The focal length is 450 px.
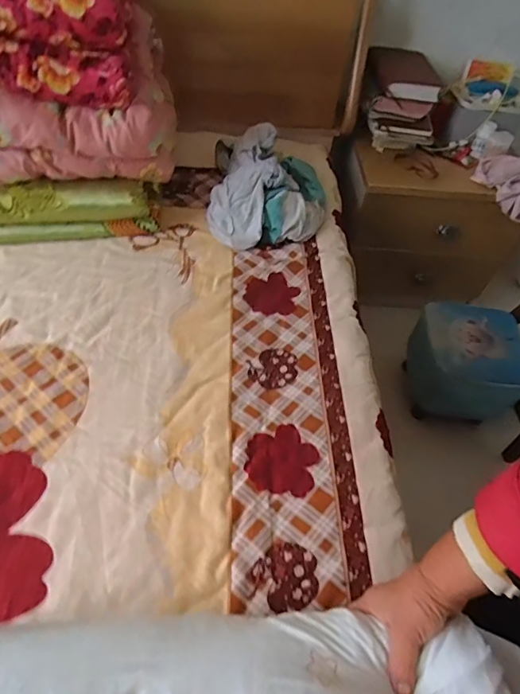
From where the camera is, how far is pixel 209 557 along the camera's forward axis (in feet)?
1.978

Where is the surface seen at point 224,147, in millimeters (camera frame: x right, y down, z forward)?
(-90, -507, 1147)

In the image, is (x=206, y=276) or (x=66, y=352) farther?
(x=206, y=276)

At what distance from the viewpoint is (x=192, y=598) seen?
573 mm

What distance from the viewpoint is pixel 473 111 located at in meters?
1.236

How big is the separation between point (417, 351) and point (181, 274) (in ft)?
2.316

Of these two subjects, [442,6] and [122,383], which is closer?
[122,383]

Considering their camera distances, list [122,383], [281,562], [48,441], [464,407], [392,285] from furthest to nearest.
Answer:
[392,285]
[464,407]
[122,383]
[48,441]
[281,562]

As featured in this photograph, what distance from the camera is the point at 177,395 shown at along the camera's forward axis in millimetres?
758

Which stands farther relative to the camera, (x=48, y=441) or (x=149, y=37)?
(x=149, y=37)

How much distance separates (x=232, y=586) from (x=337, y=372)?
384 mm

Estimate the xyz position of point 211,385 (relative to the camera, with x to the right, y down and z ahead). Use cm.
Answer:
(-8.3, 6.6, 77.6)

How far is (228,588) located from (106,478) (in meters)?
0.231

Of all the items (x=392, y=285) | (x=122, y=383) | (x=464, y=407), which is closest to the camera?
(x=122, y=383)

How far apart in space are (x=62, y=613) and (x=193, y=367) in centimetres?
39.9

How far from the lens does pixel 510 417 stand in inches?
47.47

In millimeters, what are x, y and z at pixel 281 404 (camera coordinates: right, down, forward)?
(36, 97, 761)

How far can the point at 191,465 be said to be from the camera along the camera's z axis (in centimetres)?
68.0

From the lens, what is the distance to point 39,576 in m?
0.573

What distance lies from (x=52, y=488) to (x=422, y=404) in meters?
0.948

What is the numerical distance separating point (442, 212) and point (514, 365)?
0.454 meters

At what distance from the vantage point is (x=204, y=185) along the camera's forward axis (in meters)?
1.110

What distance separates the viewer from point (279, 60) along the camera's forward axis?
3.959 ft
